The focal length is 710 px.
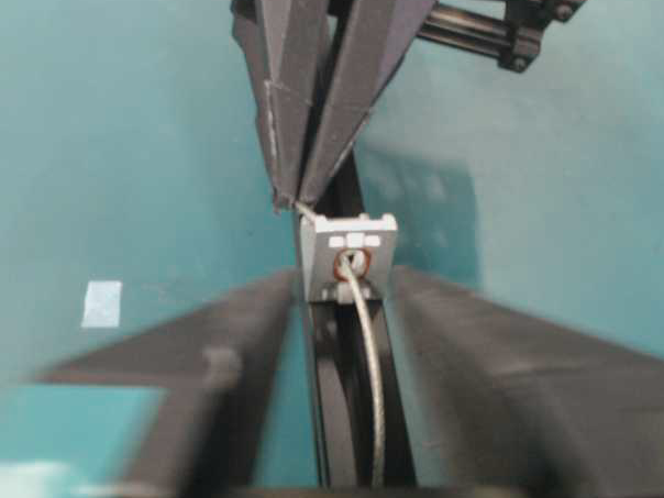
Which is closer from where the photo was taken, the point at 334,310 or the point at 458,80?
the point at 334,310

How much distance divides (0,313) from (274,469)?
9.7 centimetres

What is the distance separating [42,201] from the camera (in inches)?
9.76

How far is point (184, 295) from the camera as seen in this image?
0.743 ft

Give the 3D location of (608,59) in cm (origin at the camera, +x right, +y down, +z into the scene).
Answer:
(13.3, -9.1, 34.4)

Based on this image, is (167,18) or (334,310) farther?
(167,18)

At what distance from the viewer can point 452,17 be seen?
248 millimetres

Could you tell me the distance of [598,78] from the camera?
0.332 meters

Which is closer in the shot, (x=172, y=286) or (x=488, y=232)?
(x=172, y=286)

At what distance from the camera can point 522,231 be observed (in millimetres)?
260

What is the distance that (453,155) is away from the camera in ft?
0.938

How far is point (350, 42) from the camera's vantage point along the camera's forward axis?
0.167 metres

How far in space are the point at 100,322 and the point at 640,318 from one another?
17.4 cm

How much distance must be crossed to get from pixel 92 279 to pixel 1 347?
0.034m

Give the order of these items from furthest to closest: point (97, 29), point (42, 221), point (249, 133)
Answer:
point (97, 29) > point (249, 133) > point (42, 221)

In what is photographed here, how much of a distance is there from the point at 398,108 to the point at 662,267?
0.399ft

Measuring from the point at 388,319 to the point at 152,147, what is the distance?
114mm

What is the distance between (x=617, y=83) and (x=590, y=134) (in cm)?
4.6

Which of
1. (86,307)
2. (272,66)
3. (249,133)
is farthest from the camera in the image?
(249,133)

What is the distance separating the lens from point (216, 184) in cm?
26.1

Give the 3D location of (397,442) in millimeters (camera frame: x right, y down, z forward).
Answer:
(15, 43, 159)

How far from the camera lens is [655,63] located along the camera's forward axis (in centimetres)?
34.6

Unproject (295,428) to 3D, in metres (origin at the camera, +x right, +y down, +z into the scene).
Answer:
(-0.010, 0.050, 0.199)
